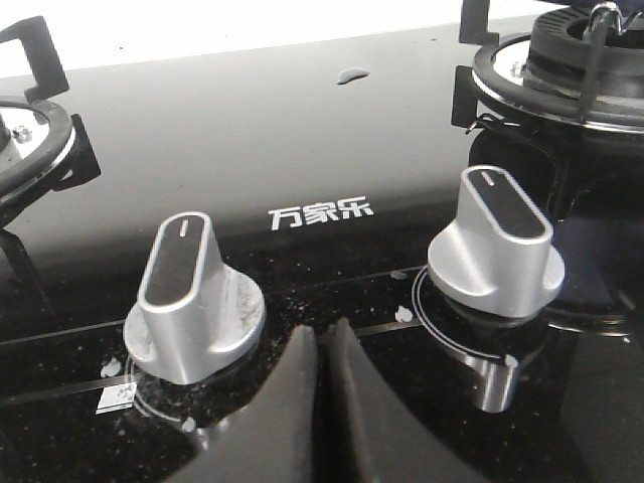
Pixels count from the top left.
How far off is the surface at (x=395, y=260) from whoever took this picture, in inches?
7.8 inches
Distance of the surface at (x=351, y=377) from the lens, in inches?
3.5 inches
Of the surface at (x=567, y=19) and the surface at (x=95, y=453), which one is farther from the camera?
the surface at (x=567, y=19)
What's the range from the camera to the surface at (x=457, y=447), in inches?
5.3 inches
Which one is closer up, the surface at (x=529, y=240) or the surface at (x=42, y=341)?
the surface at (x=529, y=240)
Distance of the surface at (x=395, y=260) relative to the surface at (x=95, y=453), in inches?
4.7 inches
